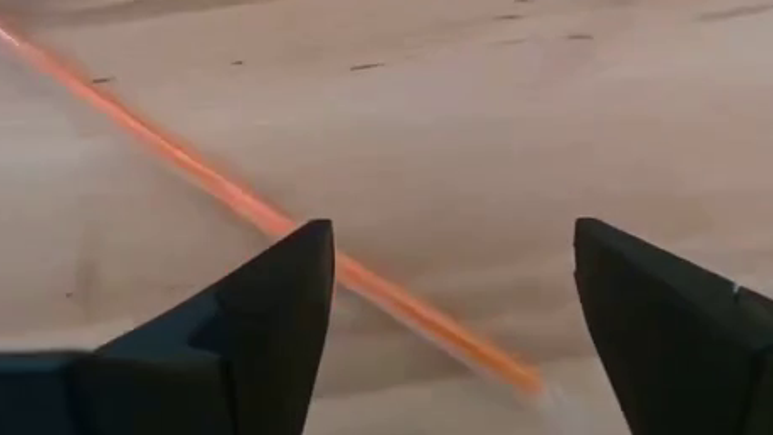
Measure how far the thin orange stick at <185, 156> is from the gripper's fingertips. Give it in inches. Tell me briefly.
The gap is 3.4 in.
